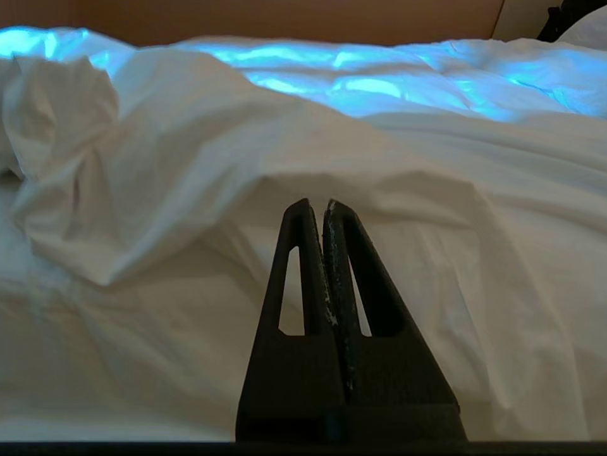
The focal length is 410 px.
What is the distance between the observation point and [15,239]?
433 mm

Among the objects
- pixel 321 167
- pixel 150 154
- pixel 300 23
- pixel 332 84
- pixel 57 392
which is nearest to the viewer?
pixel 321 167

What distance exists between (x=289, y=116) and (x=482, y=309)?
0.726 ft

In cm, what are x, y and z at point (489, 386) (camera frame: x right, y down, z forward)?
(14.8, 12.6, 32.7)

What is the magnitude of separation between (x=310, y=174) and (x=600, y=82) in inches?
35.46

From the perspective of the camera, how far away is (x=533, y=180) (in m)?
0.424

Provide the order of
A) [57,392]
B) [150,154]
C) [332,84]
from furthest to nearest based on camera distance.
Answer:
[332,84] → [57,392] → [150,154]

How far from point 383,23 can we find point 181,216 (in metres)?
2.362

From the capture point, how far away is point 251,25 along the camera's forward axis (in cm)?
232.1

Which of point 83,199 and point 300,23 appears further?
point 300,23

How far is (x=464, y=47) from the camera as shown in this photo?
151.0 cm

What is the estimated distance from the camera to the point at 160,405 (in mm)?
447

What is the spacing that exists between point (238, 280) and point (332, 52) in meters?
1.258

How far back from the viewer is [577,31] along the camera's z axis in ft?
5.237

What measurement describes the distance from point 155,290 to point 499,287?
31.4 cm

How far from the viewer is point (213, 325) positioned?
41.0cm

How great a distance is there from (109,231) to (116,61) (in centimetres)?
27.5

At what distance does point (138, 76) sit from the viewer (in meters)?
0.477

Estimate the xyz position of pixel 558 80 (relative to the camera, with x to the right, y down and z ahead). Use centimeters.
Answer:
(59.7, -34.4, 97.0)

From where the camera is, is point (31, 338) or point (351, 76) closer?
point (31, 338)

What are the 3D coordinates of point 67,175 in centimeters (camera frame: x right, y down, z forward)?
(-22.6, -5.0, 38.6)

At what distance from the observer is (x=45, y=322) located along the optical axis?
0.427 meters
